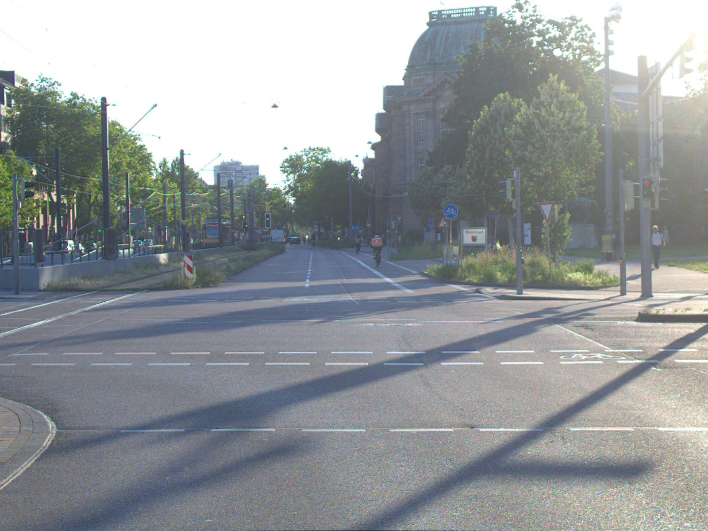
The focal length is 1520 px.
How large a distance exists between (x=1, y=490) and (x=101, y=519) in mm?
1171

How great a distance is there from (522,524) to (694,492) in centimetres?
157

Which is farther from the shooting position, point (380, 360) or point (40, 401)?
point (380, 360)

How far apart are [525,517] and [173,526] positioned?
195 centimetres

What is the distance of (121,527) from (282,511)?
3.18 feet

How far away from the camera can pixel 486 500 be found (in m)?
8.89

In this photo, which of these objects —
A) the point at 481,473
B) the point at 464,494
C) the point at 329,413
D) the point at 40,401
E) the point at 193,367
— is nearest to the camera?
the point at 464,494

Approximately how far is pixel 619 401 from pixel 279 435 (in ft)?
12.9

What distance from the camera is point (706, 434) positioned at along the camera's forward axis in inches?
467

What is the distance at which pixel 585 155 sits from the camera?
5522 centimetres

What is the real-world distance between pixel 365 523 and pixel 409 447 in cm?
302

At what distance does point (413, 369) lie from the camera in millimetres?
17690

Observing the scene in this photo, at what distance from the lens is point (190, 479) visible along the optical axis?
9.56 m

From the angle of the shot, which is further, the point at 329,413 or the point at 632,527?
the point at 329,413

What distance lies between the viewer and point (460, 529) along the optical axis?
7992mm

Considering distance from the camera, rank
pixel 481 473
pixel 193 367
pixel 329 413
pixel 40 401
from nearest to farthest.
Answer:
1. pixel 481 473
2. pixel 329 413
3. pixel 40 401
4. pixel 193 367

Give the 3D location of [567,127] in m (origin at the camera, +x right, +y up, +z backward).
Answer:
(7.76, 4.99, -55.12)

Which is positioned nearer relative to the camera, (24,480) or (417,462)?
(24,480)

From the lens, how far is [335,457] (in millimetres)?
10578

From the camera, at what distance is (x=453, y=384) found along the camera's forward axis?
624 inches

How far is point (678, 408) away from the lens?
1361 cm

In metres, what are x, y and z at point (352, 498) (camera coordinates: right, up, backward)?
(-0.01, -1.36, -8.95)

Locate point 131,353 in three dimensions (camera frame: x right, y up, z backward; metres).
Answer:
(-2.97, -1.16, -20.23)
